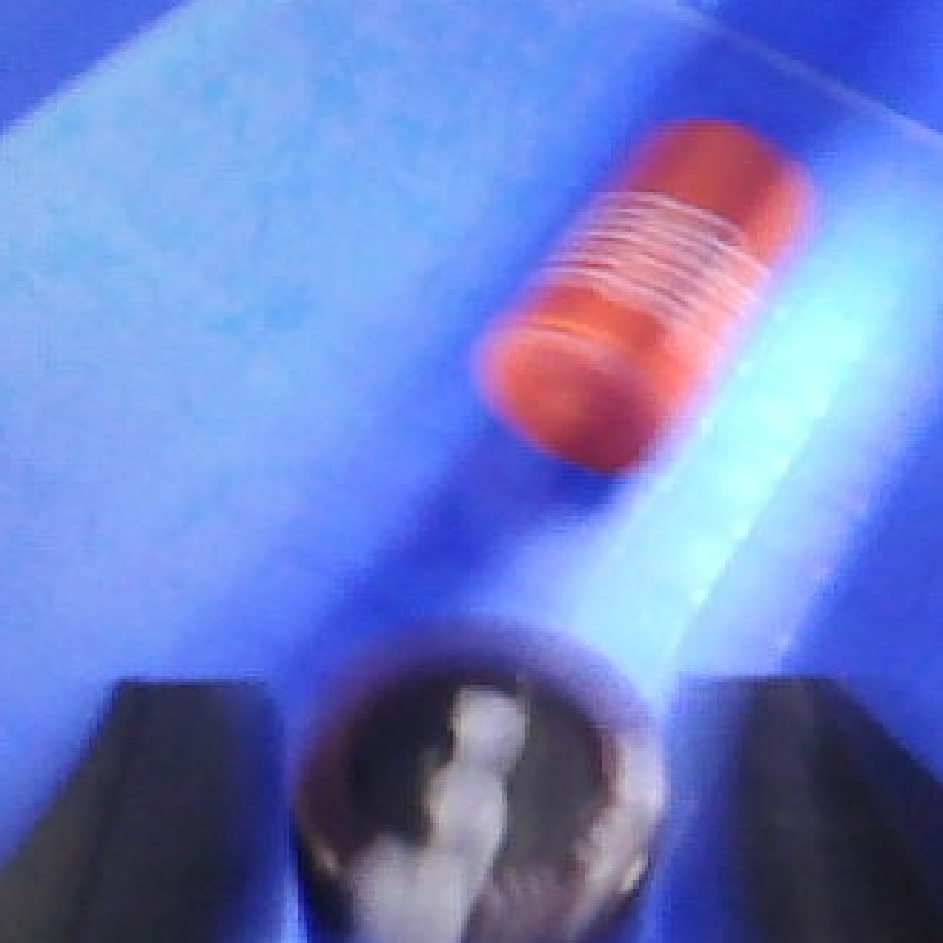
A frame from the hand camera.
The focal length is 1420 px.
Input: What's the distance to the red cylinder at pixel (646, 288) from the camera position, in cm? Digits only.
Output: 31.5
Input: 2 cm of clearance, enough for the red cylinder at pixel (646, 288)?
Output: nope
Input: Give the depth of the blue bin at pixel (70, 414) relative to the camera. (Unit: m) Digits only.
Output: 0.332
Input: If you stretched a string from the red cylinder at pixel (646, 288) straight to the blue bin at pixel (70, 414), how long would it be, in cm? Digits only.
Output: 13.6
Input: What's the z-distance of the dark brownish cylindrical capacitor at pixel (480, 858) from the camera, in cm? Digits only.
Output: 11.3
